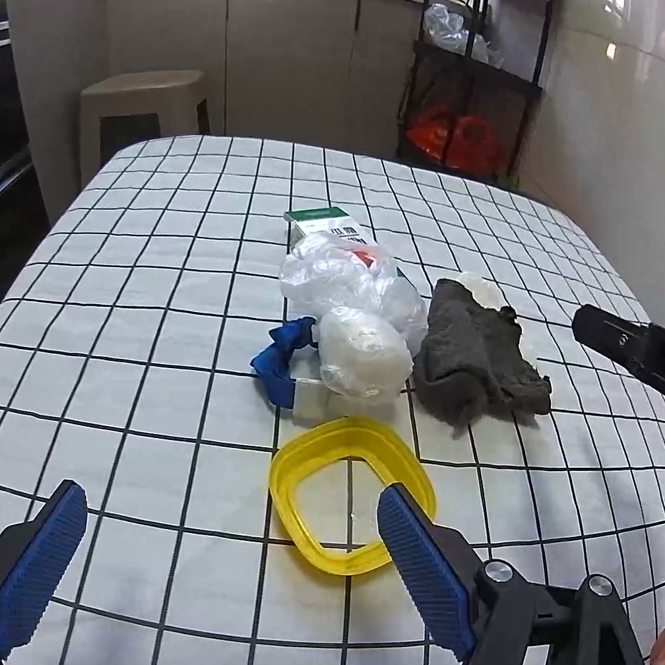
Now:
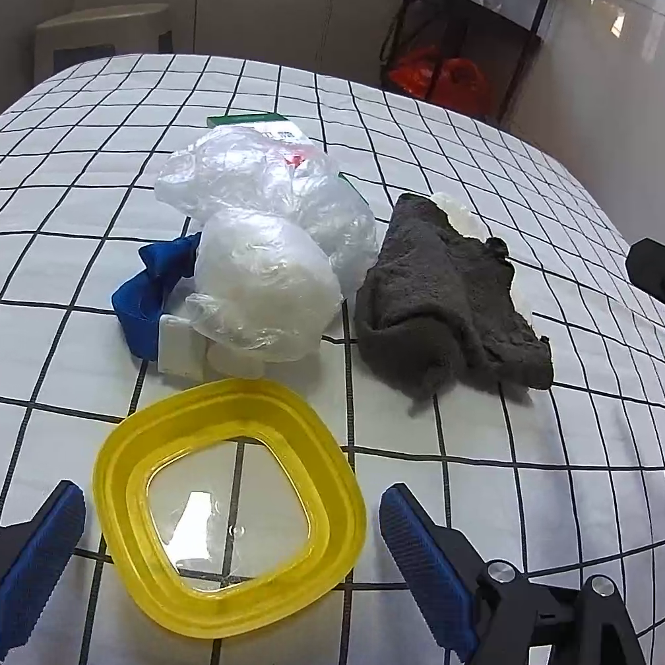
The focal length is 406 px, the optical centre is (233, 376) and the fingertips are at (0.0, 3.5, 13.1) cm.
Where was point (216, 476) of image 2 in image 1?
[337, 482]
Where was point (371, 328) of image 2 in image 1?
[426, 381]
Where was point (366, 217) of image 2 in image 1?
[419, 303]
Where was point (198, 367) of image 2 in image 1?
[321, 411]
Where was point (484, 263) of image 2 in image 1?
[499, 326]
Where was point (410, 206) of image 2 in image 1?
[446, 289]
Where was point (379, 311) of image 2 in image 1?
[431, 370]
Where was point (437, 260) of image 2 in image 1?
[467, 330]
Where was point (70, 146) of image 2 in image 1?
[168, 229]
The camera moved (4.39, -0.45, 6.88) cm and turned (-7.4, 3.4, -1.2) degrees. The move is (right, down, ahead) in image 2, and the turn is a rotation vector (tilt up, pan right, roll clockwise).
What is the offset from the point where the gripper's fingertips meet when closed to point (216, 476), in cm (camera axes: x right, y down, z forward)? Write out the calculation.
Match in image 1: (337, 482)
Lens distortion: small
Without the rotation = (337, 482) rotated by (7.4, -3.4, 1.2) degrees = (308, 428)
Disparity in x = 308 − 216 = 92 px
Pixels from centre = 308 − 233 = 75 px
Depth = (focal length × move right − pixels from centre × move ahead) / disparity = (406 × 4.39 − 75 × 6.88) / 92 = (1782.34 − 516) / 92 = 1266.34 / 92 = 13.8 cm
Right of the camera = (x − centre x) × depth / focal length = (216 − 233) × 13.8 / 406 = -0.6 cm
Down from the camera = (y − centre y) × depth / focal length = (476 − 376) × 13.8 / 406 = 3.4 cm
Offset = (right, down, depth) − fingertips = (-0.6, 3.4, 13.8) − (0.0, 3.5, 13.1) = (-0.6, -0.1, 0.7) cm
Between the fingers? maybe
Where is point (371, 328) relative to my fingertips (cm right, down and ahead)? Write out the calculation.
Match in image 1: (426, 381)
Lens distortion: too large to triangulate
Depth ≈ 13.9 cm
Right of the camera ≈ 4.9 cm
Down from the camera ≈ -1.7 cm
Offset = (right, down, depth) − fingertips = (4.9, -1.7, 13.9) − (0.0, 3.5, 13.1) = (4.9, -5.2, 0.8) cm
Between the fingers? no
